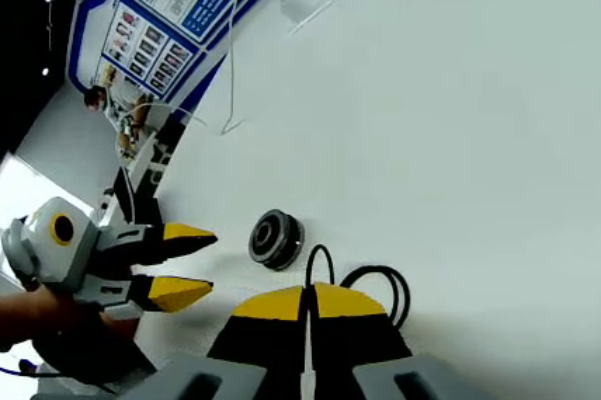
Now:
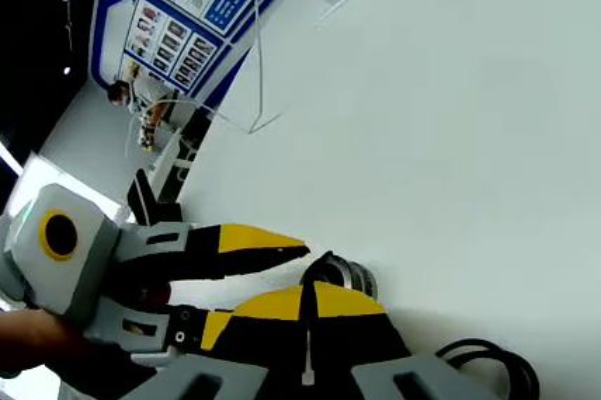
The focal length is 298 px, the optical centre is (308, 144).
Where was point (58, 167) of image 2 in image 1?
[33, 168]
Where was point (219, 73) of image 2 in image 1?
[194, 79]
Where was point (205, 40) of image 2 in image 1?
[181, 46]
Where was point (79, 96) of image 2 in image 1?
[56, 97]
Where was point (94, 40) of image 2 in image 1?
[73, 42]
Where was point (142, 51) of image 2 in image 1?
[119, 55]
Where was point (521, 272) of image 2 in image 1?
[398, 220]
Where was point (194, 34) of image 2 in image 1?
[171, 40]
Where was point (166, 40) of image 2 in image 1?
[143, 45]
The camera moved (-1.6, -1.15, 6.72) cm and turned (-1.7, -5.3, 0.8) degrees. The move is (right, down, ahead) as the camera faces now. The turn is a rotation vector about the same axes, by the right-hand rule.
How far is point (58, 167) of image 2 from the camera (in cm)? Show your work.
In image 1: (33, 168)
Lens distortion: too large to triangulate
Estimated depth ≈ 332.5 cm
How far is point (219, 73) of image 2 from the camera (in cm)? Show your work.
In image 1: (194, 79)
Lens distortion: too large to triangulate
Estimated depth ≈ 321.2 cm
